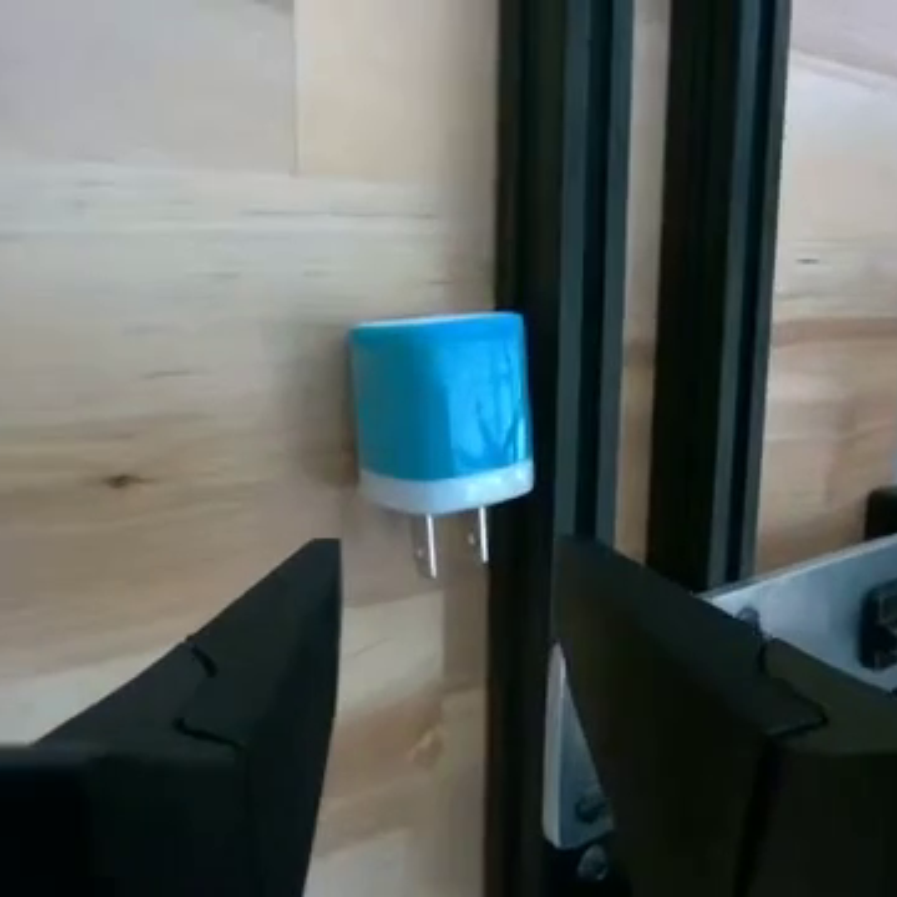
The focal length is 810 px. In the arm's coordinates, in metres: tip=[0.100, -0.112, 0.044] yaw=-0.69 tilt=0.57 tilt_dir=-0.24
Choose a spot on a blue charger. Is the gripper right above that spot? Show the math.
Blue charger: at (444, 409)
Where the gripper would land: (274, 499)
Error right in the picture ≈ 0.023 m
Error up in the picture ≈ 0.020 m
Picture right, in the arm's axes = (cos(yaw), sin(yaw)) = (cos(-0.69), sin(-0.69)) = (0.771, -0.637)
Picture up, in the arm's axes = (-sin(yaw), cos(yaw)) = (0.637, 0.771)
Move = error right * picture right + error up * picture up = 0.023 * (0.771, -0.637) + 0.020 * (0.637, 0.771) = (0.030, 0.001) m
Target = tip + move = (0.100, -0.112) + (0.030, 0.001) = (0.130, -0.111) m
Length of the move = sqrt(0.030^2 + 0.001^2) = 0.030 m
Lined up (within 0.02 m)? 0.030 >= 0.02, so no
